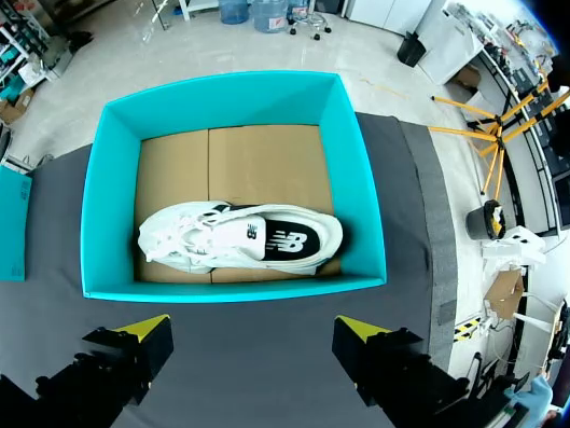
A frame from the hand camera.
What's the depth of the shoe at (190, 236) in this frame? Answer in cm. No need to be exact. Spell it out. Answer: Twenty-eight centimetres.
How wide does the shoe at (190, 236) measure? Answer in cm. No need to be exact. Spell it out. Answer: Seven centimetres.
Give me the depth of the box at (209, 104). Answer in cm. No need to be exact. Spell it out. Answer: Thirty-one centimetres.
